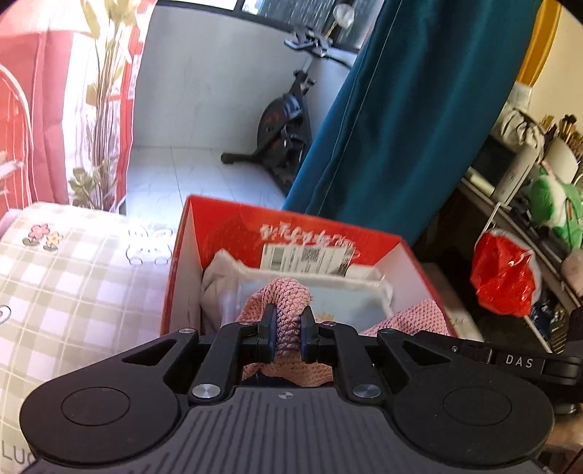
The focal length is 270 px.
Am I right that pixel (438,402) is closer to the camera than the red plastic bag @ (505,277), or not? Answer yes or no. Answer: Yes.
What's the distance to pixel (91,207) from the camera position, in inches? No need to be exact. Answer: 25 in.
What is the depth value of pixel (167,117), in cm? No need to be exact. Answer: 158 cm.
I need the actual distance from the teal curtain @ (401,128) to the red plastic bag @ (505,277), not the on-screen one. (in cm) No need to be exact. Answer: 32 cm.
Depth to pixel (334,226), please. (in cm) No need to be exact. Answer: 35 cm.
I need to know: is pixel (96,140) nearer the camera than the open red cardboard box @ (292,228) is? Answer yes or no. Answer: No.
